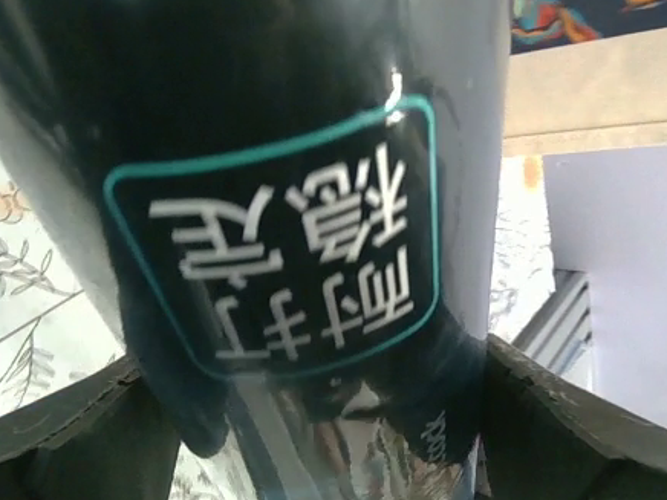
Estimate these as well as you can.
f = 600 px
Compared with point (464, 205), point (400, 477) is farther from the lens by 2.2 cm.
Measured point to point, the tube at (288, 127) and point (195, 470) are 23.2 cm apart.
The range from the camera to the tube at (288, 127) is 5.6 cm.
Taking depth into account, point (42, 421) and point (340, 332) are 5.0 cm apart.
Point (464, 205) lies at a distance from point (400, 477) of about 4.9 cm.
